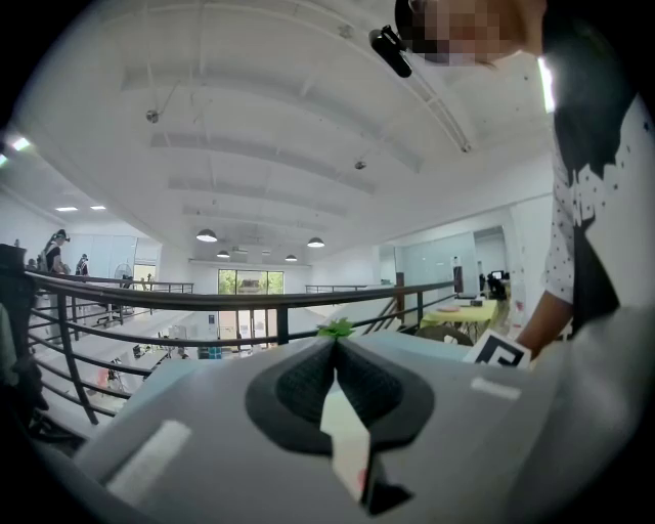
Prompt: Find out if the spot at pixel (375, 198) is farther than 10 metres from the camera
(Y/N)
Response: N

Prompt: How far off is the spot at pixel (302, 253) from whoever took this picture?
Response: The distance between the lens and the spot at pixel (302, 253) is 6.9 metres.

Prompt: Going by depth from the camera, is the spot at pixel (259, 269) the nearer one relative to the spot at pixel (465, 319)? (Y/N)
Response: N

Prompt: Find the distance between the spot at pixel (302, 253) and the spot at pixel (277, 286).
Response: As the crow flies, the spot at pixel (302, 253) to the spot at pixel (277, 286) is 1.8 metres.

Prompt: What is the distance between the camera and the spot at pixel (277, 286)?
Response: In camera coordinates, the spot at pixel (277, 286) has a depth of 6.3 metres.

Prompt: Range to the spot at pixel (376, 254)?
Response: Judging by eye, the spot at pixel (376, 254) is 4.6 metres from the camera.

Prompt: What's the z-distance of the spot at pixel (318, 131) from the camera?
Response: Measured from the camera, the spot at pixel (318, 131) is 2.4 metres away.

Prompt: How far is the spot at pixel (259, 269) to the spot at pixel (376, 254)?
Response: Taking depth into account, the spot at pixel (259, 269) and the spot at pixel (376, 254) are 4.7 metres apart.

